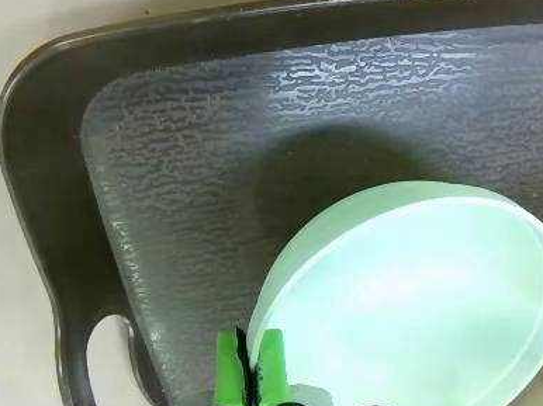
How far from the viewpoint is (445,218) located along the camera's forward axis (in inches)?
5.78

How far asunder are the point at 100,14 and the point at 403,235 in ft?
0.38

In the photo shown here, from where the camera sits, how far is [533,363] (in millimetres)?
158

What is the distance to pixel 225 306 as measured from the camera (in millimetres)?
198

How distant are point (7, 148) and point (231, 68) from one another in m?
0.07

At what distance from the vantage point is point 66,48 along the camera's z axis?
12.0 cm

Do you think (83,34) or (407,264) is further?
(407,264)

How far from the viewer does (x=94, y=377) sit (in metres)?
0.20

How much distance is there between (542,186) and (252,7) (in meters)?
0.15

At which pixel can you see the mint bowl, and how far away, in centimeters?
(421, 301), 16.7 centimeters

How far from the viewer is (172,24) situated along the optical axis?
0.12 meters

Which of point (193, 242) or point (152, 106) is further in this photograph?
point (193, 242)

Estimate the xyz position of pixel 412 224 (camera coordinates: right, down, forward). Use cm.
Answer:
(4.2, 0.6, 14.9)

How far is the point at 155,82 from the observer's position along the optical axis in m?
0.15

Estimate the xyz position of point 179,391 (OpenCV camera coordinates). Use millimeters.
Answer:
(-42, 84, 216)

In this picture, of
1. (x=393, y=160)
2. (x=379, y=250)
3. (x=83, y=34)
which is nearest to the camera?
(x=83, y=34)

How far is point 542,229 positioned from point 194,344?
14.1 centimetres

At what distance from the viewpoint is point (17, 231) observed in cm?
17.3
